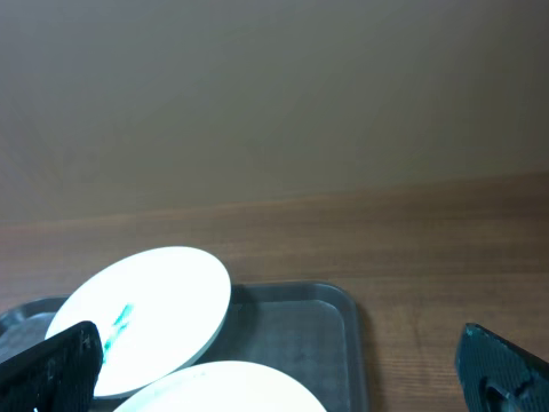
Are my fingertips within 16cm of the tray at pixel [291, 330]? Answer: no
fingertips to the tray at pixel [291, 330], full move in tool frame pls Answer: 1.0cm right, 18.4cm down, 20.0cm forward
